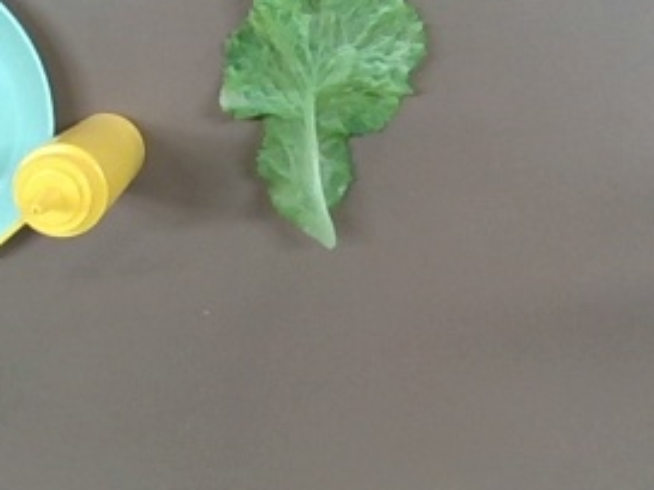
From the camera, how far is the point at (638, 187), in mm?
608 millimeters

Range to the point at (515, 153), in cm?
60.0 centimeters

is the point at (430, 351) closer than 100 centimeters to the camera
yes

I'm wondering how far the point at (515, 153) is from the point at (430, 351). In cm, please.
14.2 centimeters

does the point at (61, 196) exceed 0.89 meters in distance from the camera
no

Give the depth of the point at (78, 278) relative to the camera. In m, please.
0.614 meters

